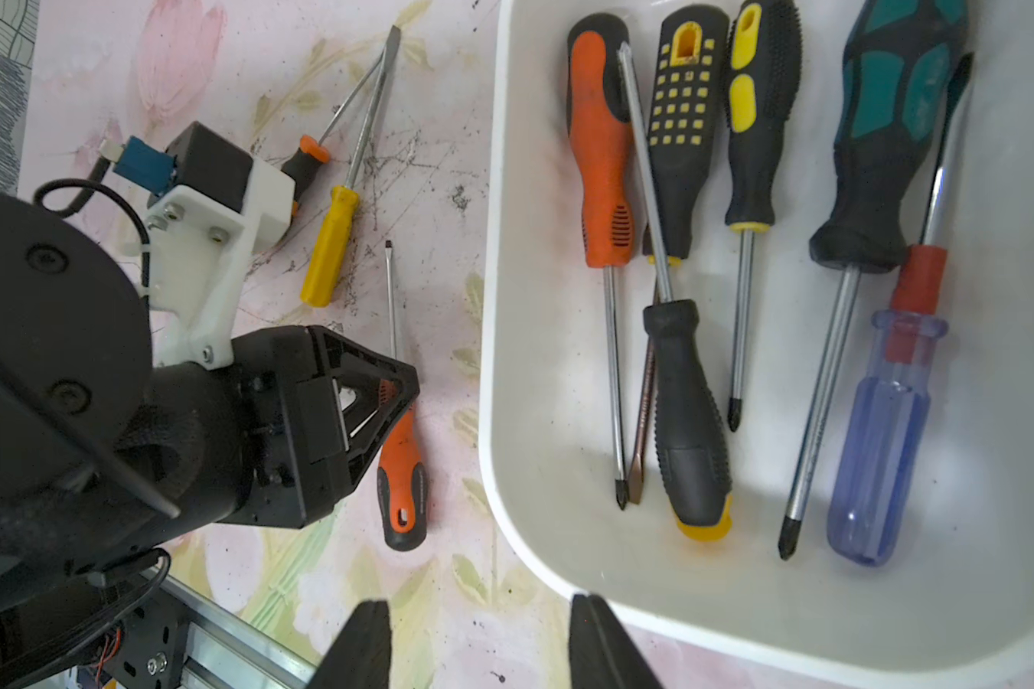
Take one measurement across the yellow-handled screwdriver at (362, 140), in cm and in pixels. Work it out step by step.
Actual span ≈ 16.2 cm
Endpoints: (312, 305), (397, 28)
Span in the image = √((397 − 312)² + (305 − 28)²) = 290 px
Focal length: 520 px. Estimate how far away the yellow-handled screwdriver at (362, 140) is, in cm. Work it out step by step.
Depth = focal length × actual span / span in the image = 520 × 16.2 / 290 = 29.0 cm
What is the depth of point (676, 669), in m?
0.218
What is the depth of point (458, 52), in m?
0.288
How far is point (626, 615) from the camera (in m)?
0.164
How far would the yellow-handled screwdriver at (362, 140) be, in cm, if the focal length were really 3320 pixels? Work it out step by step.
Depth = focal length × actual span / span in the image = 3320 × 16.2 / 290 = 185.5 cm
